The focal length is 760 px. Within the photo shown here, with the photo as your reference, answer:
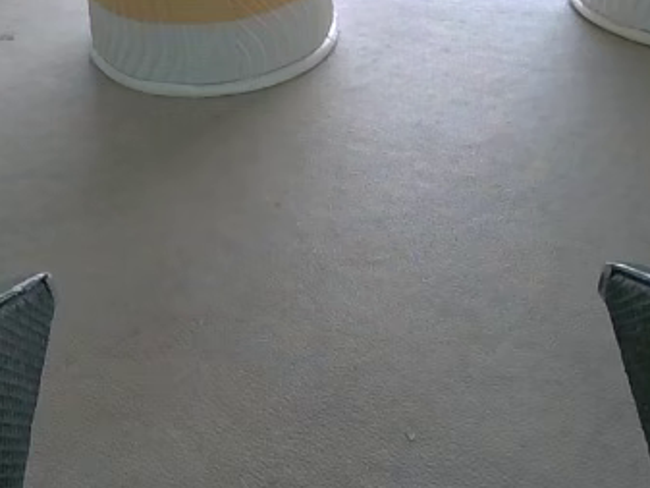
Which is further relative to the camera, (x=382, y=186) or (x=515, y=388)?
(x=382, y=186)

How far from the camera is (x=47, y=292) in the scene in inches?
3.78

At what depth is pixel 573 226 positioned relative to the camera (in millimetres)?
155

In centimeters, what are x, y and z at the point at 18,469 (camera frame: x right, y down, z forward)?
(-3.5, 2.6, 8.6)

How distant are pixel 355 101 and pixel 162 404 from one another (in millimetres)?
100

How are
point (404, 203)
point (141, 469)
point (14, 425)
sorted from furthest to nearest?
point (404, 203) > point (141, 469) > point (14, 425)

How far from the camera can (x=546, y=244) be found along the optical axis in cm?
15.1

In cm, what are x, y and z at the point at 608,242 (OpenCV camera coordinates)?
(5.4, 0.0, 15.1)

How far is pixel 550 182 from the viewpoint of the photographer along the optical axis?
0.166m

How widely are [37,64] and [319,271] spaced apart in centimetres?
11.5

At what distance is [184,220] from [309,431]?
0.186ft

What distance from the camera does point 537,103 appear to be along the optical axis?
0.190 metres

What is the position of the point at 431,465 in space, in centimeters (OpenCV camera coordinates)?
(1.5, 3.3, 11.6)

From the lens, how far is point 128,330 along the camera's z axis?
0.134 metres

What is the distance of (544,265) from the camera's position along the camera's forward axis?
147mm

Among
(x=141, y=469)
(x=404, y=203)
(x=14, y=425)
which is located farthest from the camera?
(x=404, y=203)

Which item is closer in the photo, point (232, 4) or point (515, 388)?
point (515, 388)

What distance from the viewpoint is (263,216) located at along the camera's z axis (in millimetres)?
159

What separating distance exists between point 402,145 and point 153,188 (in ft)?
0.189

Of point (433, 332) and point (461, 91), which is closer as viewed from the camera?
point (433, 332)

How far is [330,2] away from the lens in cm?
21.7

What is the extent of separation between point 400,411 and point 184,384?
0.035m

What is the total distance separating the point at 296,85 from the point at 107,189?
0.061 metres
